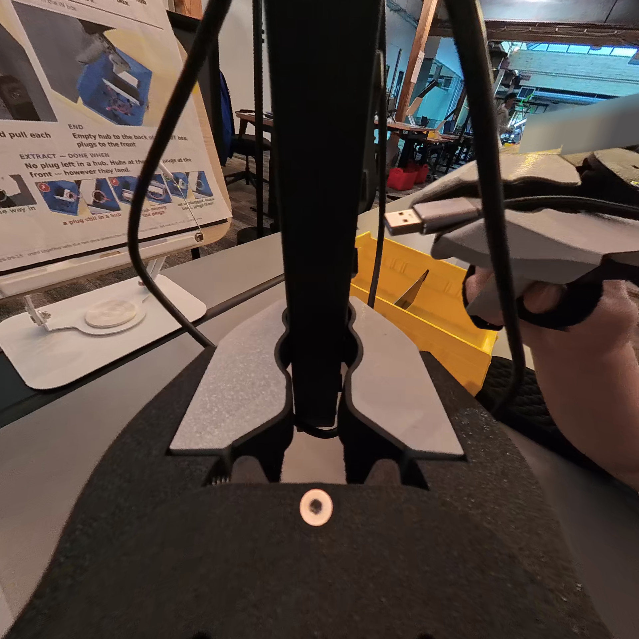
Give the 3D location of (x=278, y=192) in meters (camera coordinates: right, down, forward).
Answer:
(-0.010, -0.032, 0.067)

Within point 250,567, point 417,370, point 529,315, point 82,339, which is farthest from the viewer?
point 82,339

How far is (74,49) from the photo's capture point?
241 mm

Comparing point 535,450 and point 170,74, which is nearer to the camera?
point 170,74

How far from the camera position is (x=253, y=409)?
7.2cm

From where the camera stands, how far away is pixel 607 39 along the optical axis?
4128 mm

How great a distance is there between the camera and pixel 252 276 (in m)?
0.548

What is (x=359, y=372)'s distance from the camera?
0.084 metres

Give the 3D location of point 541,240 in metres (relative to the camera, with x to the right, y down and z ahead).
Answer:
(0.080, -0.029, 0.097)

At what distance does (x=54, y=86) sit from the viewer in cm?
23.5

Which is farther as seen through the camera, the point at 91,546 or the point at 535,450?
the point at 535,450

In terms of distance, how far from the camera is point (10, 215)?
0.226 m

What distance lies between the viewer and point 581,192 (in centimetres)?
13.6

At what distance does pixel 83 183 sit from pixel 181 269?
0.274 meters

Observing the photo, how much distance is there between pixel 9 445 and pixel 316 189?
38.3 cm

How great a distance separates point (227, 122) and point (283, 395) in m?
3.452

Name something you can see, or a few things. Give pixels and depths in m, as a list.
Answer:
- instruction sheet [104, 138]: 0.268 m
- grey plug [428, 217]: 0.105 m
- tabletop [86, 460]: 0.256 m

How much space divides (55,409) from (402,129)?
4.414m
